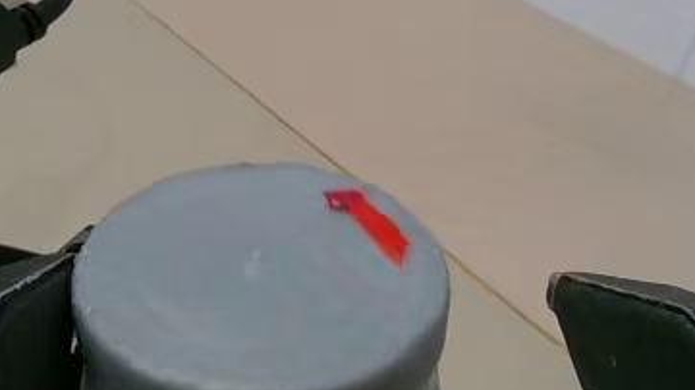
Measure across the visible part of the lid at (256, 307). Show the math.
Actual span ≈ 4.5 cm
Edges: (74, 307), (446, 307)
Span in pixels = 446 - 74 = 372 px
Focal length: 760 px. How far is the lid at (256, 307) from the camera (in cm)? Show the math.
Distance from the camera = focal length * actual span / span in pixels = 760 * 4.5 / 372 = 9.2 cm
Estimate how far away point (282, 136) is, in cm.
47.8
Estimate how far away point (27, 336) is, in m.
0.08
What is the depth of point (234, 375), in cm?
8.2
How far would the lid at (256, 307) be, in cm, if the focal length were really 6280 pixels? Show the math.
Distance from the camera = focal length * actual span / span in pixels = 6280 * 4.5 / 372 = 76.0 cm
